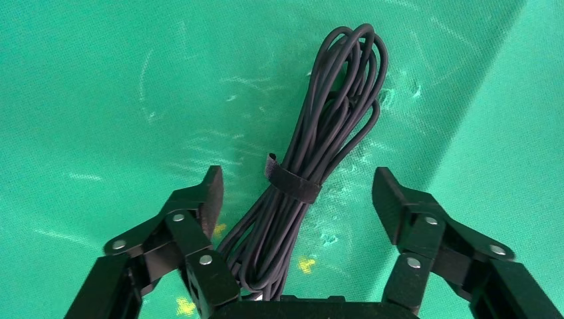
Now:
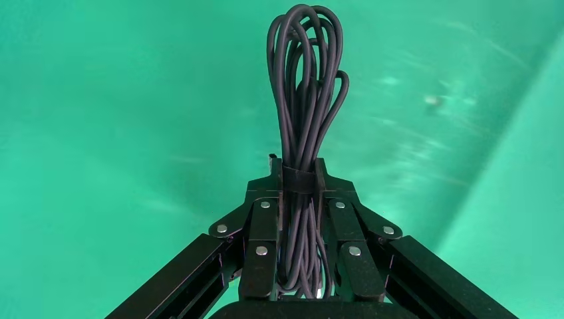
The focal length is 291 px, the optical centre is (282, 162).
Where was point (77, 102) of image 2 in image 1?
out of view
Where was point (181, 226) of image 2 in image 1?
[63, 255]
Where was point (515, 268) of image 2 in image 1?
hidden
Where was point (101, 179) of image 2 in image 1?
out of view
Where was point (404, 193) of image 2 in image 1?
[333, 202]
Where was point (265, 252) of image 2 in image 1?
on the gripper
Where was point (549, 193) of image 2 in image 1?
[493, 193]
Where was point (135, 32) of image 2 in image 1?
out of view
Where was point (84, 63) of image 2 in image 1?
out of view
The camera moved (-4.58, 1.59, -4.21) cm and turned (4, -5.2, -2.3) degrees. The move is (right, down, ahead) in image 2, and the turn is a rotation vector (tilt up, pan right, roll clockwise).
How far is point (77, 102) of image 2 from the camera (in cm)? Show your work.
Same point in image 1: out of view, so can't triangulate
Depth ≈ 23.2 cm
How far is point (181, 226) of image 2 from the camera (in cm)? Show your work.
Same point in image 1: (63, 255)
Lens distortion: small
With the camera's turn undone = (63, 255) rotated by (-4, 5.2, 2.3) degrees = (94, 263)
Disparity in x = 94 - 181 = -87 px
Pixels from centre = 94 - 282 = -188 px
Depth = (focal length · move right - pixels from centre · move ahead) / disparity = (291 · (-4.58) - (-188) · (-4.21)) / (-87) = (-1332.78 - 791.48) / (-87) = -2124.26 / (-87) = 24.4 cm
